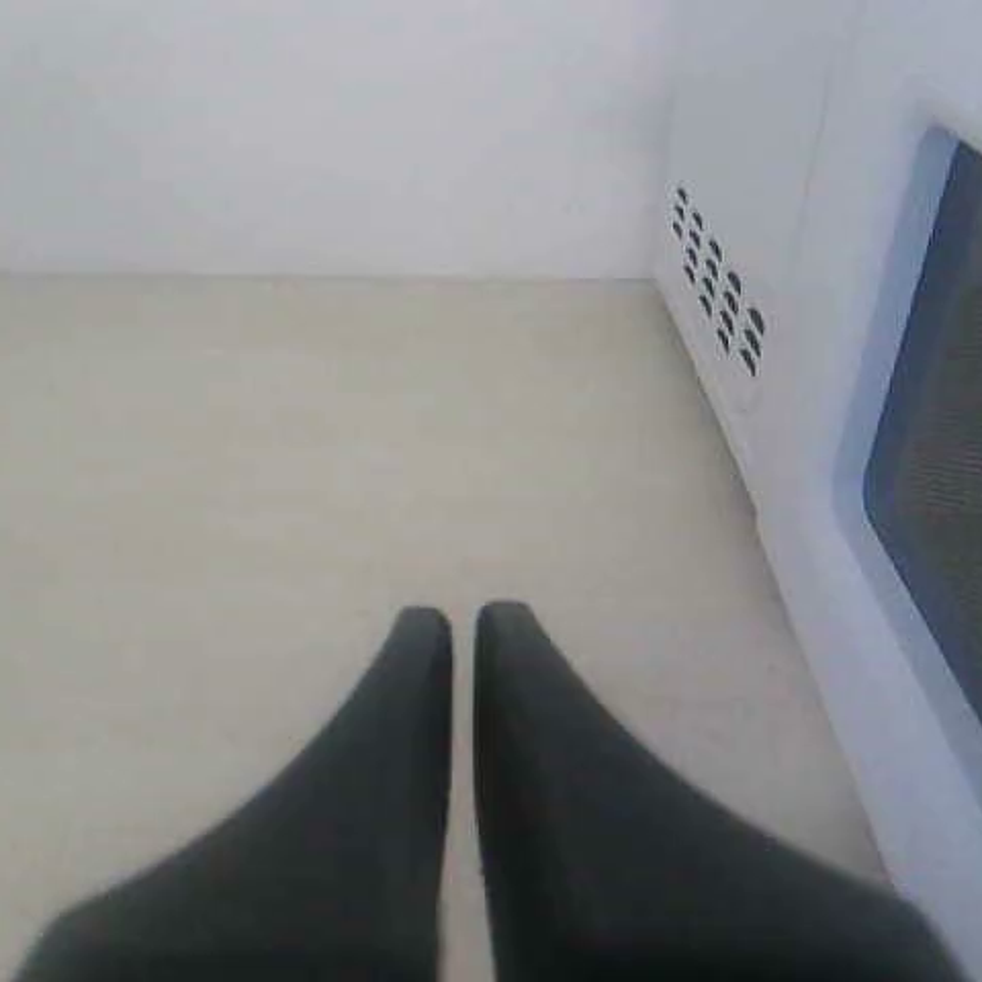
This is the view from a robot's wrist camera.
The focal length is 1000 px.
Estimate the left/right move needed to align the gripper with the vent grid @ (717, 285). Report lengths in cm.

11.5 centimeters right to line up with the vent grid @ (717, 285).

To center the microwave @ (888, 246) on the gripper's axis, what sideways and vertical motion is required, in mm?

To line the gripper up with the microwave @ (888, 246) in its own frame, it should move 118 millimeters right and 24 millimeters up.

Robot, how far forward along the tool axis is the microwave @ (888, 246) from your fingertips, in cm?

About 18.7 centimeters.

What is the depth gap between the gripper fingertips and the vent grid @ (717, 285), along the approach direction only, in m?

Approximately 0.363 meters.

